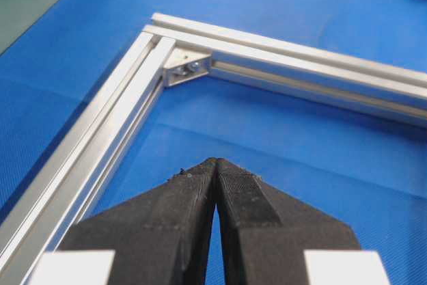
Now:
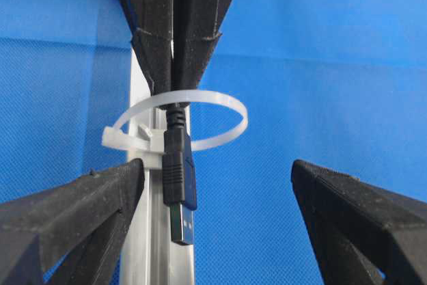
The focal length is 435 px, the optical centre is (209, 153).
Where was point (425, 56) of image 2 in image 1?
out of view
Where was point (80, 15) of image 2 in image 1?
[422, 171]
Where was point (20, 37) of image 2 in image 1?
[374, 182]
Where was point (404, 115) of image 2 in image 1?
out of view
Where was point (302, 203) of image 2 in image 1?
on the gripper
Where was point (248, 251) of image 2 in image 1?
out of view
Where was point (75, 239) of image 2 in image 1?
on the gripper
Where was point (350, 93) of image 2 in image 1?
out of view
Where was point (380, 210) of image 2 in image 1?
on the gripper
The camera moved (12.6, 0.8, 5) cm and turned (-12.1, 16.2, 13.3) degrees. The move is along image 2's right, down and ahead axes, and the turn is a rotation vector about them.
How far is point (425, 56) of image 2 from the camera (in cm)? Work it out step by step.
In image 1: out of view, so can't triangulate
Depth ≈ 29.1 cm
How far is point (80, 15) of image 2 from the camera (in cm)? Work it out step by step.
In image 1: (422, 171)
Lens distortion: small
Without the rotation = (422, 171) rotated by (12.1, -16.2, -13.3) degrees = (277, 48)
Disparity in x = 277 - 80 = 197 px
Pixels from centre = 277 - 209 = 68 px
Depth = (focal length * move right - pixels from centre * move ahead) / disparity = (435 * 12.6 - 68 * 5) / 197 = (5481 - 340) / 197 = 5141 / 197 = 26.1 cm
